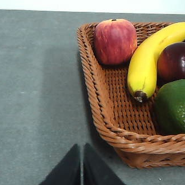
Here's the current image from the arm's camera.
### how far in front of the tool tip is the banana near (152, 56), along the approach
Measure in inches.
about 9.8 in

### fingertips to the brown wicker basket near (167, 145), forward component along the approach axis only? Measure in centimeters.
about 7.2 cm

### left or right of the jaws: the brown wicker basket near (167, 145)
right

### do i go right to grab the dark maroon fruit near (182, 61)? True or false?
true

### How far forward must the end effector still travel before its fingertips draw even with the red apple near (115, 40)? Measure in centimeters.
about 26.9 cm

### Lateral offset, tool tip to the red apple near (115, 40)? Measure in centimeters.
right: 4.8 cm

